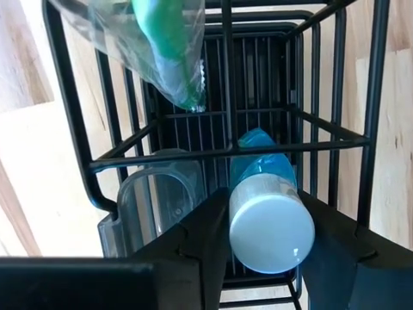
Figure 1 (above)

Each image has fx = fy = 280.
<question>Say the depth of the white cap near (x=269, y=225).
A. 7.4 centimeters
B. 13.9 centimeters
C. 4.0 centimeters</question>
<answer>A</answer>
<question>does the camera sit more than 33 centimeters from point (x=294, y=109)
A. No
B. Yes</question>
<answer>A</answer>
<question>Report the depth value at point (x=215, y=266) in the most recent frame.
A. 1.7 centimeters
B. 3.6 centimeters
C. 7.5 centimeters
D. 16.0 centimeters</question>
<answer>C</answer>
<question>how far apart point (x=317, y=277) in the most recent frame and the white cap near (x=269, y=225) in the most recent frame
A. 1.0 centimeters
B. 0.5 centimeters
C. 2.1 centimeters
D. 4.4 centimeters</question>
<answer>C</answer>
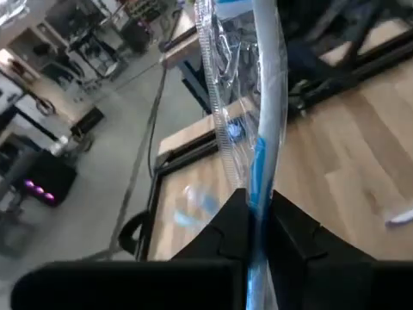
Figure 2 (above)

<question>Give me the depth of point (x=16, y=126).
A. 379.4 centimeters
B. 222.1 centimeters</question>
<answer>A</answer>
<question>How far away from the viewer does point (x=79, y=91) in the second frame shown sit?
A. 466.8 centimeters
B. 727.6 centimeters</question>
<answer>A</answer>
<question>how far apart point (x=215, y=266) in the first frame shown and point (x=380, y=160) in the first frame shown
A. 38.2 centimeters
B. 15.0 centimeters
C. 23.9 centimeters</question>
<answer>B</answer>
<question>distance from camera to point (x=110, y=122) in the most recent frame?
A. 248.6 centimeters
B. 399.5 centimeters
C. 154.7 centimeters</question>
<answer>B</answer>
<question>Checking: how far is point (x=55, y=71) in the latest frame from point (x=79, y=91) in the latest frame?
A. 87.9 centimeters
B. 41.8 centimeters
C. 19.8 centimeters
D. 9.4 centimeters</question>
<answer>B</answer>
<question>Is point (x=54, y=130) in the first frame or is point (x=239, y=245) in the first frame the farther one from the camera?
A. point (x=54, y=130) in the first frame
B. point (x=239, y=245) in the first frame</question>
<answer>A</answer>
